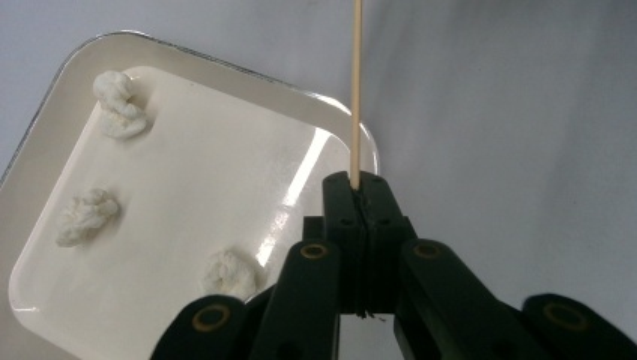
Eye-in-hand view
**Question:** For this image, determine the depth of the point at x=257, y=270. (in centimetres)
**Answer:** about 13.9 cm

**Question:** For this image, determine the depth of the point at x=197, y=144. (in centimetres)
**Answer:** about 15.0 cm

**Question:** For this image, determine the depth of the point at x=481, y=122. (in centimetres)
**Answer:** about 13.9 cm

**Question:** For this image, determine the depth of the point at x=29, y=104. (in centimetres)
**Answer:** about 16.6 cm

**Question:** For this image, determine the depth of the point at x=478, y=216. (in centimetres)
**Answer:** about 13.4 cm

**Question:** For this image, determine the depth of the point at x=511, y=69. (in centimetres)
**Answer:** about 14.1 cm

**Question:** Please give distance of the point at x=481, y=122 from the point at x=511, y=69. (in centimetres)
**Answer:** about 2.7 cm

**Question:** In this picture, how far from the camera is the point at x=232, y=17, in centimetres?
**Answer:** about 16.1 cm

